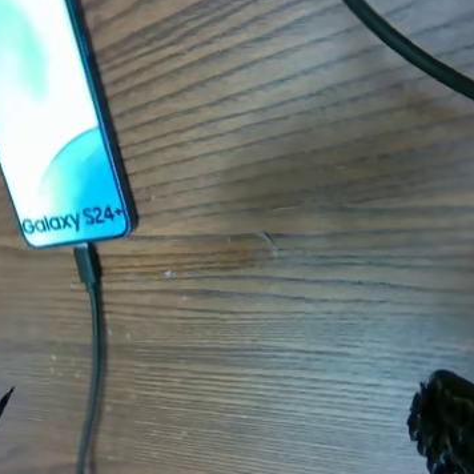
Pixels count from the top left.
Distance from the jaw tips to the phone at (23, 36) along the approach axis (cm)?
About 15.8cm
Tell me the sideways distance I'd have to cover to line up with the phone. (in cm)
Left 9.5cm
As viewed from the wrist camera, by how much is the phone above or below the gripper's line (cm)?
Up 7.1cm
